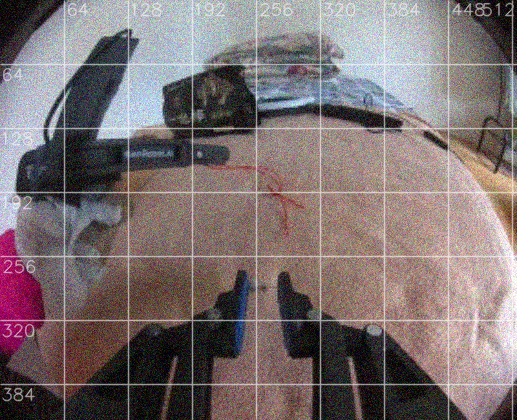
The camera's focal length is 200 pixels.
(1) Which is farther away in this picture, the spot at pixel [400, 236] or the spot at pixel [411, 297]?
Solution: the spot at pixel [400, 236]
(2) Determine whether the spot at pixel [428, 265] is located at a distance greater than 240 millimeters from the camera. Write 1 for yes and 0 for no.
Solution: 0
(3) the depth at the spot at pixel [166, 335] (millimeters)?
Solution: 65 millimeters
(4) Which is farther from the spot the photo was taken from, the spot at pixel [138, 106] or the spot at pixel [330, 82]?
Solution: the spot at pixel [330, 82]
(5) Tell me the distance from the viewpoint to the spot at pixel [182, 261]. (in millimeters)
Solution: 184 millimeters
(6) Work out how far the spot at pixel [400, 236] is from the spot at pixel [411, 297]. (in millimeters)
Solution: 63 millimeters
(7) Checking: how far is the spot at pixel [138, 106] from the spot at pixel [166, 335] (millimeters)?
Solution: 855 millimeters
